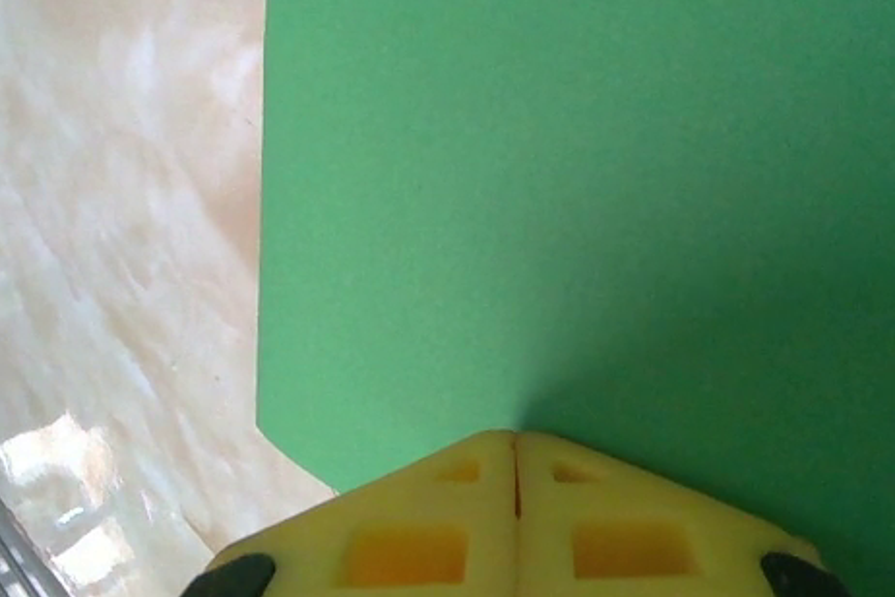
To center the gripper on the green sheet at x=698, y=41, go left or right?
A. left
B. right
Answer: B
